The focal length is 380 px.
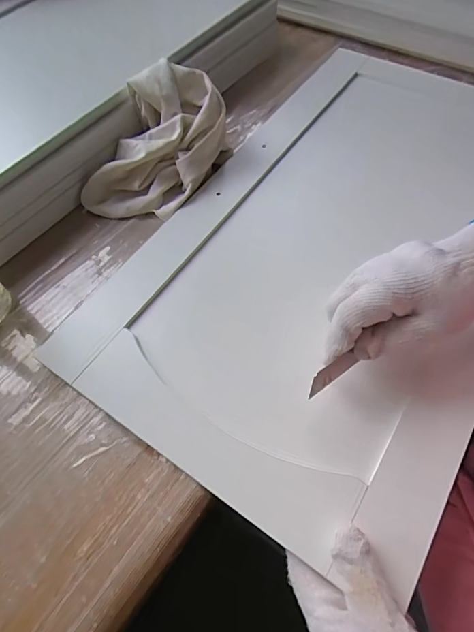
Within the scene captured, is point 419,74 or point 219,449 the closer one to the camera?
point 219,449

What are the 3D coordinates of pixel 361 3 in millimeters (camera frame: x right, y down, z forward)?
(176, -443, 544)

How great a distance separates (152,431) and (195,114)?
344 mm

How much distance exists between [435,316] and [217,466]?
0.188 meters

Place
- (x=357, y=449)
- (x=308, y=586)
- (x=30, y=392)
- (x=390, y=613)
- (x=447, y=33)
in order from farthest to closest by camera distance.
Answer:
1. (x=447, y=33)
2. (x=30, y=392)
3. (x=357, y=449)
4. (x=308, y=586)
5. (x=390, y=613)

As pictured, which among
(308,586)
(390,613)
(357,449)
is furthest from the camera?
(357,449)

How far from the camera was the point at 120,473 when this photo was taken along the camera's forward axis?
0.297 m

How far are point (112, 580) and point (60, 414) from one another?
0.131 m

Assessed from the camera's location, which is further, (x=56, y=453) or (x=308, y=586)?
(x=56, y=453)

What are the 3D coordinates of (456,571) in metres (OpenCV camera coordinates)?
(0.179, 0.209, 0.313)

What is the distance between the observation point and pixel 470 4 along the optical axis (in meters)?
0.483

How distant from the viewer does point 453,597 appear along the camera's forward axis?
1.014 ft

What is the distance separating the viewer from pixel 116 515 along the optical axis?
0.282 metres

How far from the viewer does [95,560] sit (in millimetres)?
268

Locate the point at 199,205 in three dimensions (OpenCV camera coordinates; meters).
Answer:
(-0.041, -0.120, 0.417)

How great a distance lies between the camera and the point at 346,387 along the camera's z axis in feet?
1.057

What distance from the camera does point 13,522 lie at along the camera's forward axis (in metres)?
0.282

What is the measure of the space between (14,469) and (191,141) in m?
0.360

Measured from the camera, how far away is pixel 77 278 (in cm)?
39.4

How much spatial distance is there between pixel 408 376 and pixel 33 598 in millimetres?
320

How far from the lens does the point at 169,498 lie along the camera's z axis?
0.287 metres

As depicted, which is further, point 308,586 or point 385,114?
point 385,114

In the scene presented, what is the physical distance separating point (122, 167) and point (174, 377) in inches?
9.54
